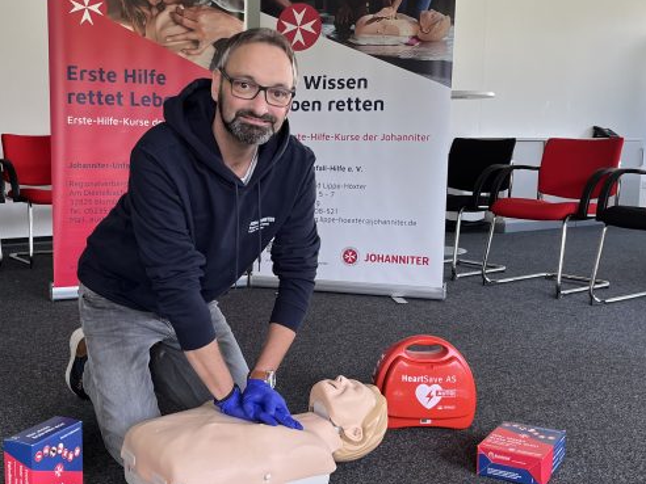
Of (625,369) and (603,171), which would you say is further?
(603,171)

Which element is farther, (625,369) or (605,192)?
(605,192)

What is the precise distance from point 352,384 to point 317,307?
5.96ft

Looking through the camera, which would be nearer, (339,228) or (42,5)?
(339,228)

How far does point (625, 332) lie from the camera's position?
11.6ft

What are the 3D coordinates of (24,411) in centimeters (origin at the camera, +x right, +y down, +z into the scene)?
(-92, 52, 226)

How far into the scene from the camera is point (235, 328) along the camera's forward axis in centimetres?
338

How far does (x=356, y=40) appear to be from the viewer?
396 cm

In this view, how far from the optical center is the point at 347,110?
13.2 feet

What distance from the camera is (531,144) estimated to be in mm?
7484

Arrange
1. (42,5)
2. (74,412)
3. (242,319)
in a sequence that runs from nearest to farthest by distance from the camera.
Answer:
1. (74,412)
2. (242,319)
3. (42,5)

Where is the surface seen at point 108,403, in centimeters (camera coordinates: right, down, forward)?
(-54, 41, 187)

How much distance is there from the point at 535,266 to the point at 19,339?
353cm

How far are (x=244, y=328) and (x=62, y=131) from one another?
4.48ft

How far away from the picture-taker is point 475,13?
7.12 meters

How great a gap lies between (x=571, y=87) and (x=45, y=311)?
620 cm

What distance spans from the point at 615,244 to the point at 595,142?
2093 millimetres

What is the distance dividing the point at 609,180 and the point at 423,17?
139 cm

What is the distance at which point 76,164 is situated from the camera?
12.2 feet

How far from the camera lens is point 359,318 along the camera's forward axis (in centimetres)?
361

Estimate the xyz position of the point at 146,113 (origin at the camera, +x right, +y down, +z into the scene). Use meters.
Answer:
(-0.91, -0.67, 3.83)

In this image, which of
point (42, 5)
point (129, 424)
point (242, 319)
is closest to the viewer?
point (129, 424)

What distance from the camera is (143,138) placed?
1739mm
